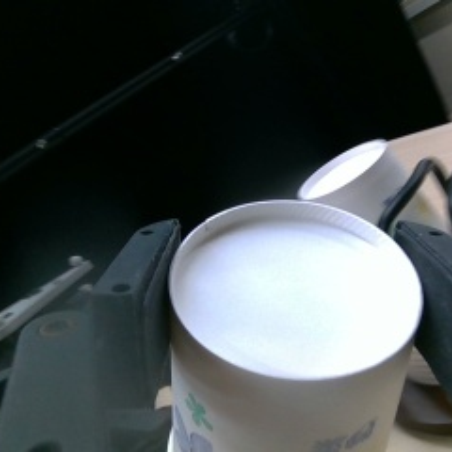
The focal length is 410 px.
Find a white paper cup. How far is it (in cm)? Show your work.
Pixel: (296, 292)
Edges: (174, 325), (417, 325)
Size in pixels = 417 - 174 = 243 px
Actual size ≈ 4.6 cm
Depth = focal length × actual size / size in pixels = 410 × 4.6 / 243 = 7.8 cm
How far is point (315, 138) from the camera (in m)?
1.50
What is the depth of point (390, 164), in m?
0.20
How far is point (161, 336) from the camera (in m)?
0.08
